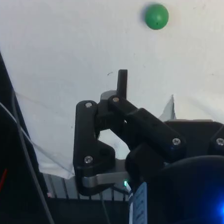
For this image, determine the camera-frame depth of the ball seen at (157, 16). 51.6 centimetres
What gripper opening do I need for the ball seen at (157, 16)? 4.0 centimetres
